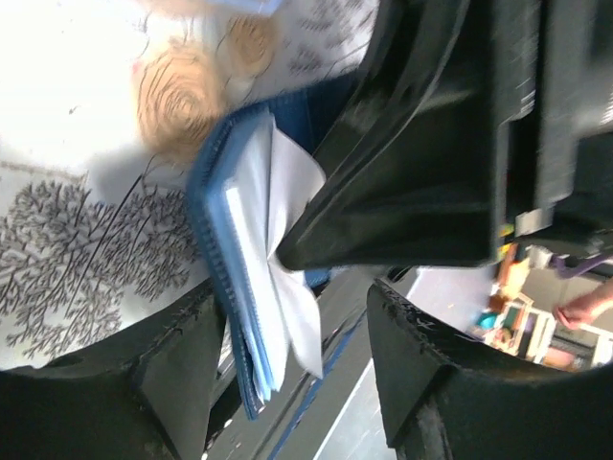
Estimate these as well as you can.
Give me the fingertip distance to the card holder @ <305, 109>. Answer: Looks like 3.3 inches.
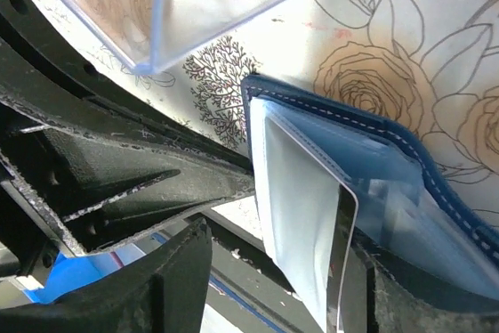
Give me the fingertip distance to the floral cloth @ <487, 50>. Answer: Looks like 3.7 inches.
